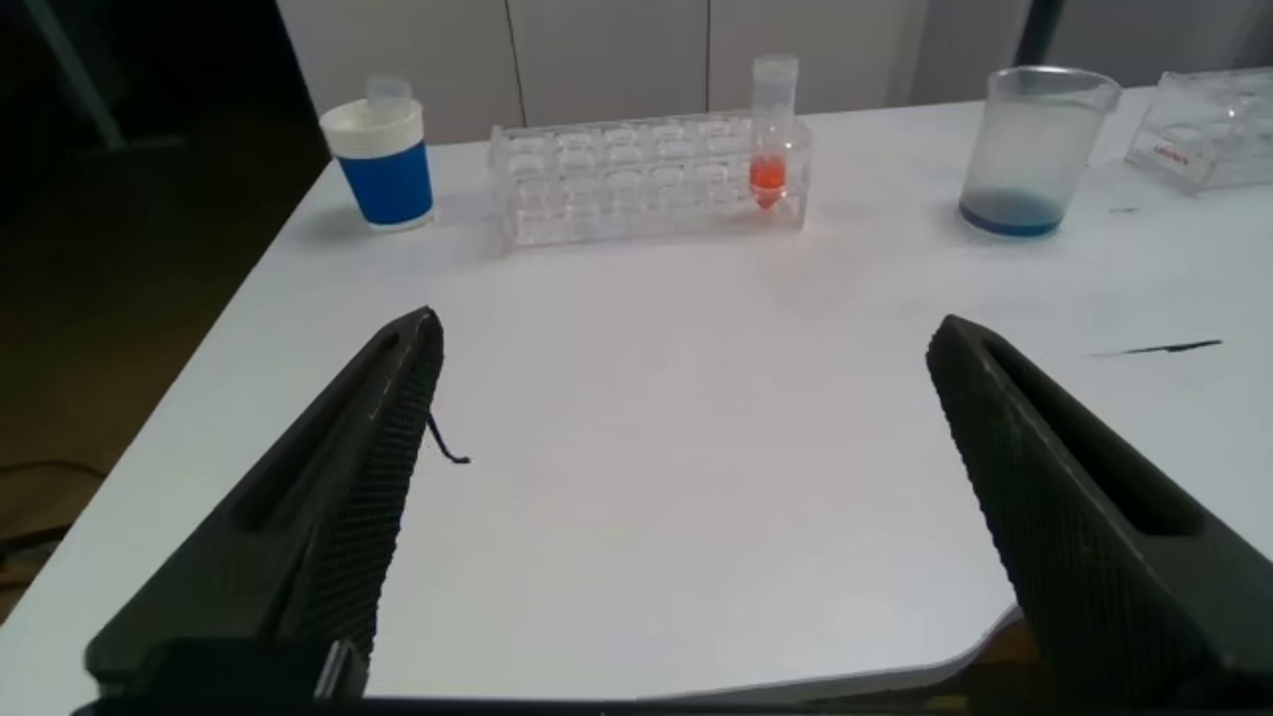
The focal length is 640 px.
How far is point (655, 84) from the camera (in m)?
1.372
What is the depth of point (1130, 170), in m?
0.559
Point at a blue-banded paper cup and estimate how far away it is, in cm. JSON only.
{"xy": [372, 142], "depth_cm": 48.6}
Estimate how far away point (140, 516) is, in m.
0.326
